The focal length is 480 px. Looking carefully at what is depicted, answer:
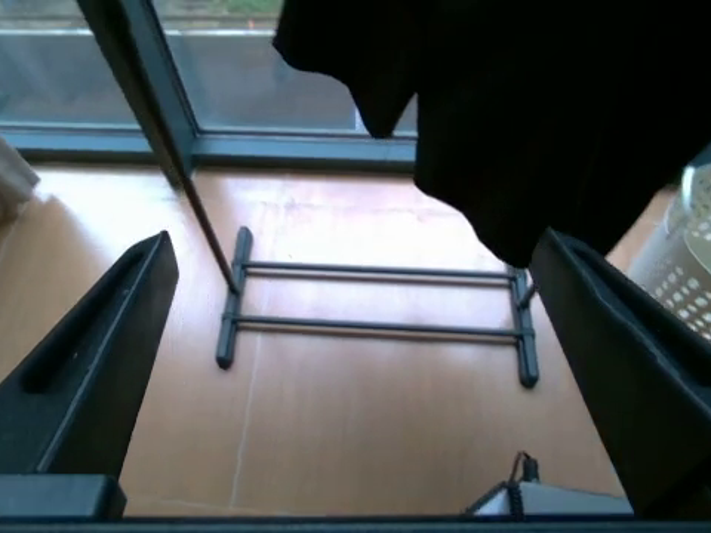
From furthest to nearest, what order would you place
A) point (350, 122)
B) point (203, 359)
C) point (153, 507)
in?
point (350, 122)
point (203, 359)
point (153, 507)

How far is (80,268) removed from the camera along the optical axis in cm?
135.8

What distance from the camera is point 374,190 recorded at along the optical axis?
150.2 cm

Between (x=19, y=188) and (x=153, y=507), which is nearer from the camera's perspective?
(x=153, y=507)

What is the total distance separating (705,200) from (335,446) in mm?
1037

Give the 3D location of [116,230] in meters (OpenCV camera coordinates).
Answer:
(-0.745, -0.114, 1.432)

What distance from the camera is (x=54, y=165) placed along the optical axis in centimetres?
158.5

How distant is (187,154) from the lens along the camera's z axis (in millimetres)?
1469

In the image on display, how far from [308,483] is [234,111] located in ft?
3.584

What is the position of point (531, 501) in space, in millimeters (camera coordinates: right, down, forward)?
(282, 380, 790)

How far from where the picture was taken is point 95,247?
1.397 metres

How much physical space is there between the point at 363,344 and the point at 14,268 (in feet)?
3.512

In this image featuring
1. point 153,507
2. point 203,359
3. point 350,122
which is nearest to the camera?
point 153,507

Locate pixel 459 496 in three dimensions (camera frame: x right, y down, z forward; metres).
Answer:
(0.219, 0.488, 1.026)

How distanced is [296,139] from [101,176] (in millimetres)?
680

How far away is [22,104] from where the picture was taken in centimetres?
148.7

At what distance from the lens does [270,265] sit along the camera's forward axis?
133.1 centimetres

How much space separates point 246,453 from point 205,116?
1.031 metres

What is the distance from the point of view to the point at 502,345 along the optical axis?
48.02 inches

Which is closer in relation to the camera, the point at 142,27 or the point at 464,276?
the point at 142,27

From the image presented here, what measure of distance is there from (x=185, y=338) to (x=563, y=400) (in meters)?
0.943

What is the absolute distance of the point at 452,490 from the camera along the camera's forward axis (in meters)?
1.031
